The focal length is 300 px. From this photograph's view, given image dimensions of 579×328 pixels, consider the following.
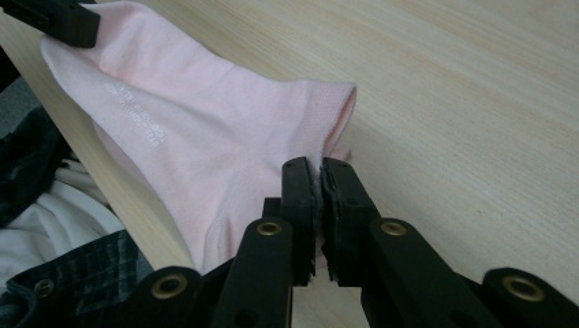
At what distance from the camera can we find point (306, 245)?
77 millimetres

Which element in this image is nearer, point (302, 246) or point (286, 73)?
point (302, 246)

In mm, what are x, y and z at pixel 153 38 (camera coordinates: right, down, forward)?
(-77, -71, 168)

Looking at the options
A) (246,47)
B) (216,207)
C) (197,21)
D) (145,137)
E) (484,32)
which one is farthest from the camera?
(197,21)

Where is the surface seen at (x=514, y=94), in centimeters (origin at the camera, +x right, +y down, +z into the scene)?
(11.4, -3.5, 14.9)

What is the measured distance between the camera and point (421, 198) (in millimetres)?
142

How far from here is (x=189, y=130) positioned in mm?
132

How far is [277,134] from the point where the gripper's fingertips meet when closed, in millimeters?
22

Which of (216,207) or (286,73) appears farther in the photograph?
(286,73)

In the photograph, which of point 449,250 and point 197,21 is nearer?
point 449,250

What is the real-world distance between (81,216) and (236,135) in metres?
0.19

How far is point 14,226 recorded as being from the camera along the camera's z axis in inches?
9.27

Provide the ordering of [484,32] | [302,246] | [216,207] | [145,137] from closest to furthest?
[302,246]
[216,207]
[145,137]
[484,32]

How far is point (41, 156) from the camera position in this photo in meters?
0.26

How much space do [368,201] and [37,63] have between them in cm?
31.1

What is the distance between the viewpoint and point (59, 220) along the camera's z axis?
235 millimetres

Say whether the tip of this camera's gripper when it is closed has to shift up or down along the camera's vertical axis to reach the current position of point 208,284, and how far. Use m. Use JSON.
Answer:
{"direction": "down", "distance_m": 0.018}

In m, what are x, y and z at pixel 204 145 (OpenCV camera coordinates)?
(-0.036, -0.008, 0.126)

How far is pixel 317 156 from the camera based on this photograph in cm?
9.7

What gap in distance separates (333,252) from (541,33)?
0.17 meters

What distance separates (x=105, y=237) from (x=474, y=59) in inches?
10.22

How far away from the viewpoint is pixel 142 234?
0.17 meters

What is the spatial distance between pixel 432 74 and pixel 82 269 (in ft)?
0.84

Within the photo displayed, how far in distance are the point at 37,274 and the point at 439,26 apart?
0.977ft

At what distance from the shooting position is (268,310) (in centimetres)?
4.8

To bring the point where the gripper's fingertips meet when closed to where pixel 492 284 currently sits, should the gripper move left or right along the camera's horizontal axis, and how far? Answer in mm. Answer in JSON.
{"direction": "right", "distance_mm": 29}

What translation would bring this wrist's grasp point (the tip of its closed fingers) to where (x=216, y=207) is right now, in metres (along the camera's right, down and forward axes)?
(-0.037, 0.010, 0.002)
